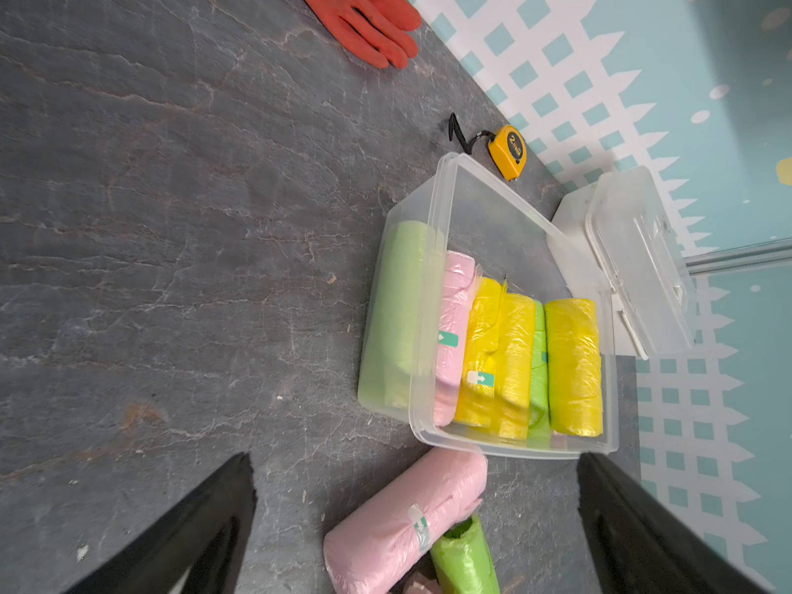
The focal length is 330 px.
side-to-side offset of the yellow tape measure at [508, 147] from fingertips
Roughly 5 inches to the right.
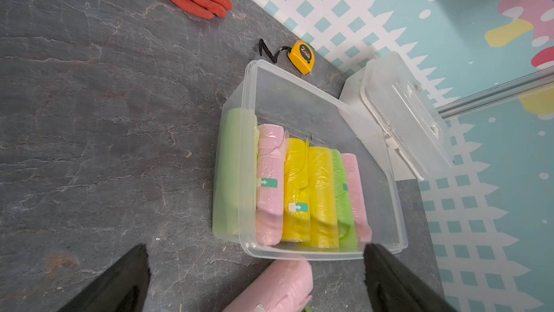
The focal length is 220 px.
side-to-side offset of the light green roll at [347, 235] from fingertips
Roughly 5 inches to the right.
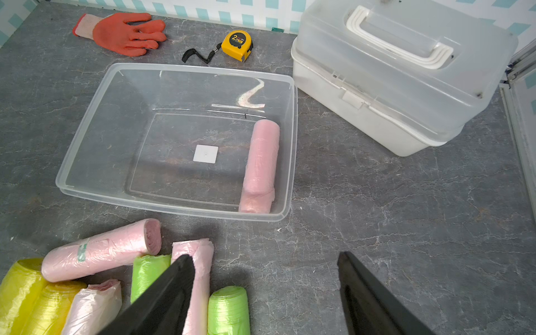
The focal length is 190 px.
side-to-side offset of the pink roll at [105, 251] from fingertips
Roughly 8 inches to the left.
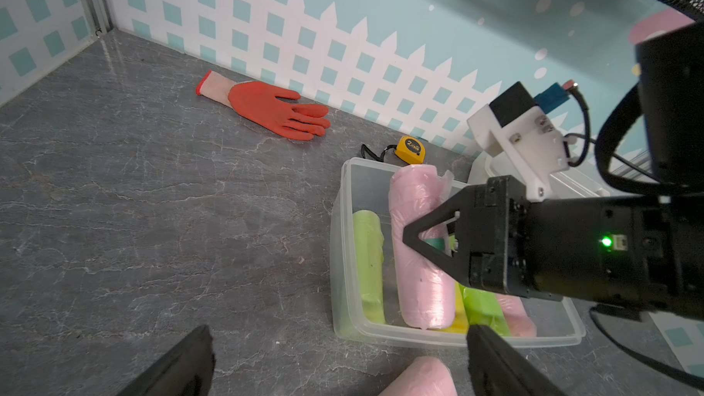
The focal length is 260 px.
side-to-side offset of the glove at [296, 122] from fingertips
Roughly 3 inches to the left.
